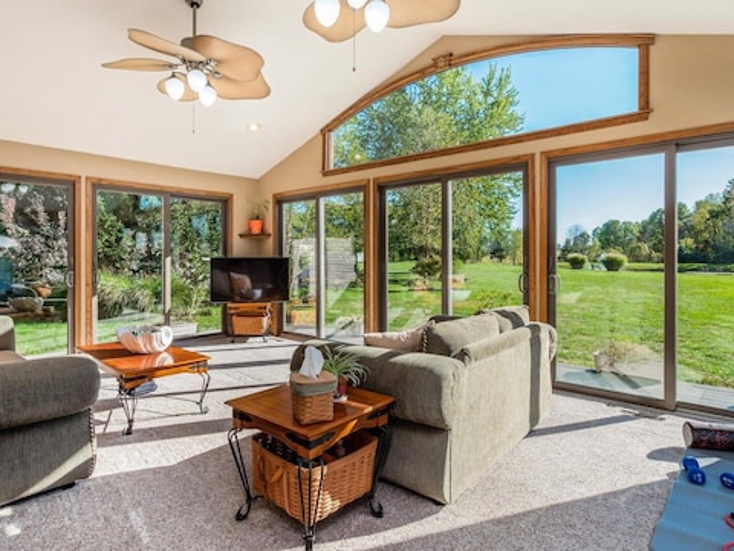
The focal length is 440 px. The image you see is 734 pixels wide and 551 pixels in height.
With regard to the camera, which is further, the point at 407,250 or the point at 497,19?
the point at 407,250

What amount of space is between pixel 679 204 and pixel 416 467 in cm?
296

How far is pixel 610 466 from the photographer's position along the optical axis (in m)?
2.52

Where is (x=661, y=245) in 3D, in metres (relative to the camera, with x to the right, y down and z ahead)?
(2.37, -0.24, 3.48)

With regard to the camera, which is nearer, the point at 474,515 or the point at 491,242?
the point at 474,515

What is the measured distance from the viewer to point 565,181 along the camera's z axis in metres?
3.95

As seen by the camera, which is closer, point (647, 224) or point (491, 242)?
point (647, 224)

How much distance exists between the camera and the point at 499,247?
4.37 m

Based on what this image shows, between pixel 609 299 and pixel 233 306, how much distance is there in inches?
185

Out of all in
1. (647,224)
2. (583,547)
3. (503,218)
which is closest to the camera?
(583,547)

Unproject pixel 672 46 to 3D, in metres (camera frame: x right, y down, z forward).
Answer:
(2.36, -1.77, 3.34)

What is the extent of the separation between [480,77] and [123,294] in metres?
5.00

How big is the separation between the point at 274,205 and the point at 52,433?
189 inches

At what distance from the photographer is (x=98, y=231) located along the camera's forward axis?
541 cm

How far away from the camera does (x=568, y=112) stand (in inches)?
154

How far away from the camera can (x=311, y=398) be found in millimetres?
1795

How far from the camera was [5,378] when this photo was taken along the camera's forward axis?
6.68 ft

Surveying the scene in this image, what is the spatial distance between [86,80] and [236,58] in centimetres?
210

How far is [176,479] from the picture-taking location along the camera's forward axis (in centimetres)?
243

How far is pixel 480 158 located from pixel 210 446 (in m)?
3.53

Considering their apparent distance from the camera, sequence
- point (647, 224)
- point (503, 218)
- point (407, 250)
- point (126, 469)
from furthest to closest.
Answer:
point (407, 250) → point (503, 218) → point (647, 224) → point (126, 469)

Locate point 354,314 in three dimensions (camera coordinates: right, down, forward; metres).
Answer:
(-0.17, 0.52, 5.77)

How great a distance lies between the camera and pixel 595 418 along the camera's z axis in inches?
128
